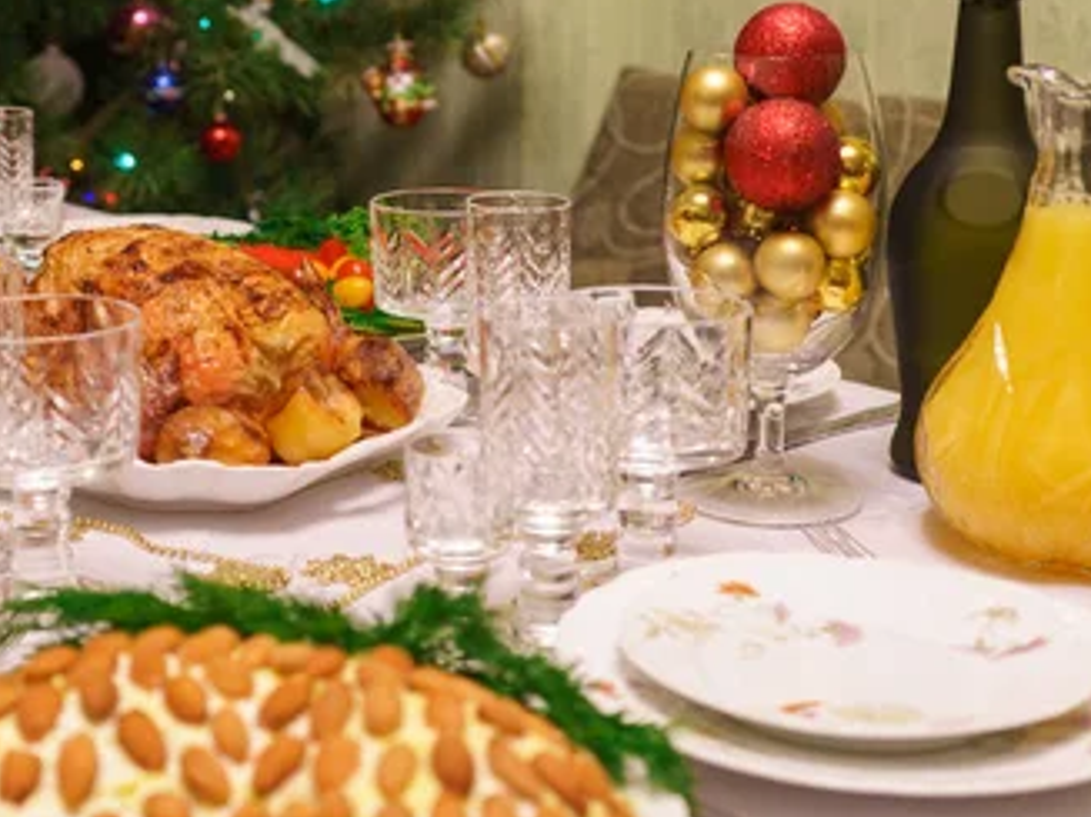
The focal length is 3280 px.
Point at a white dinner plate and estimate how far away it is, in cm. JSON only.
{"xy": [959, 768], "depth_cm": 113.0}
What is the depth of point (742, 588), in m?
1.26
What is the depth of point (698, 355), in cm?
134.6
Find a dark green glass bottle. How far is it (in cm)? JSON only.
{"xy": [962, 191], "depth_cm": 148.4}
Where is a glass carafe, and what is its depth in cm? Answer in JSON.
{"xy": [1085, 355], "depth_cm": 133.2}
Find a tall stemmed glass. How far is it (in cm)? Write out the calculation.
Pixel: (779, 258)
Endpoints: (772, 58), (785, 525)
Apparent size = sqrt((785 - 772)^2 + (525 - 58)^2) = 467 px
Actual size: about 20.8 cm
Distance from the camera = focal length * actual size / apparent size = 3280 * 20.8 / 467 = 146.1 cm
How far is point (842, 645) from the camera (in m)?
1.22
